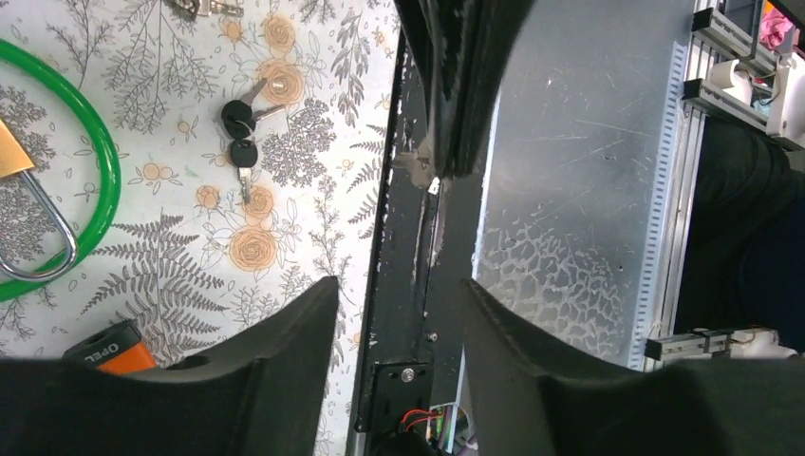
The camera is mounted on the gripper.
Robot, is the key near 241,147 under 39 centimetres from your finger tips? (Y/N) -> Y
